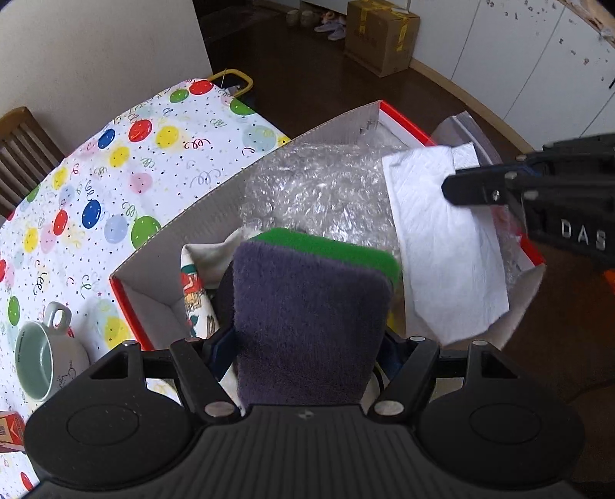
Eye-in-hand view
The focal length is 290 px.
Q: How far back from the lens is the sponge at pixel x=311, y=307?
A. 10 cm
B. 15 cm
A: A. 10 cm
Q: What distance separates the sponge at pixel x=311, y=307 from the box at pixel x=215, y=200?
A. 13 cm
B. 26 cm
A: A. 13 cm
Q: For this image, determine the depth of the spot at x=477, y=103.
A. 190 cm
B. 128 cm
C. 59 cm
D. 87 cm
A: B. 128 cm
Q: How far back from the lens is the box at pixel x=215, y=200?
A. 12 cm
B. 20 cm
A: B. 20 cm
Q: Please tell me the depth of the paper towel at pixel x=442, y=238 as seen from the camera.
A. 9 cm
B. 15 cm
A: B. 15 cm
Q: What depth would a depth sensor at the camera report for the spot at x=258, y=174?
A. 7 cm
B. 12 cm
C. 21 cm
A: C. 21 cm
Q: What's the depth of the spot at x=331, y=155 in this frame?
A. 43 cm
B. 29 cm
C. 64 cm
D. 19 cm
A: D. 19 cm
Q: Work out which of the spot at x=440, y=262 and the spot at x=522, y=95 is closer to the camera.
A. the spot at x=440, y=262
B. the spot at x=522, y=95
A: A. the spot at x=440, y=262
